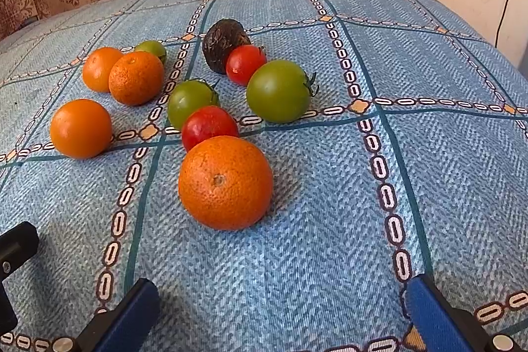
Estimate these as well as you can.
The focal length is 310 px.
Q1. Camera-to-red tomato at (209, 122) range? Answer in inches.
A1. 5.4 in

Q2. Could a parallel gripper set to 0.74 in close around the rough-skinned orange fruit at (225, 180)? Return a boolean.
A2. false

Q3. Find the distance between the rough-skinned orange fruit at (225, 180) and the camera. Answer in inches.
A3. 4.3 in

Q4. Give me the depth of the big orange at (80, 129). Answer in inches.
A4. 5.5 in

